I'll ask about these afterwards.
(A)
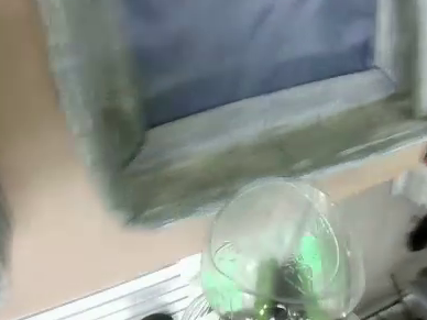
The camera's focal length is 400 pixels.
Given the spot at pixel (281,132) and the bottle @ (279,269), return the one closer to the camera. Of the bottle @ (279,269) and the spot at pixel (281,132), the one nearer the lens is the bottle @ (279,269).
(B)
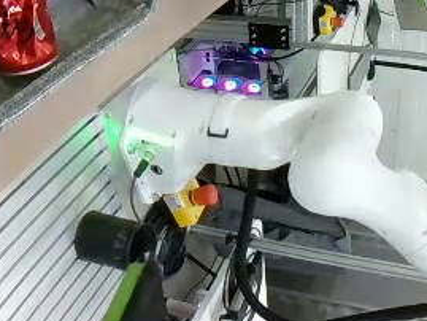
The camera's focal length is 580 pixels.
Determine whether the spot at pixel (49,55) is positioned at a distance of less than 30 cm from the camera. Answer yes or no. no
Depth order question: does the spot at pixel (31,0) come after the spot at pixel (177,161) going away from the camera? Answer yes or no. no
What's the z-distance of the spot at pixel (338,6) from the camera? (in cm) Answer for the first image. The z-distance from the camera to the spot at pixel (338,6) is 29.8 cm.
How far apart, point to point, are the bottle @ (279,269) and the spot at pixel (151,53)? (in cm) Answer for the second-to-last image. A string stretched from the bottle @ (279,269) to the spot at pixel (151,53) would measure 21.5 cm.
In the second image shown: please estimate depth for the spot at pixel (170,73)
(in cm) The spot at pixel (170,73) sits 102.7 cm from the camera.
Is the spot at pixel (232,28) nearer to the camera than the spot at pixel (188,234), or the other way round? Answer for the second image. The spot at pixel (188,234) and the spot at pixel (232,28) differ in depth, and the closer of them is the spot at pixel (188,234).
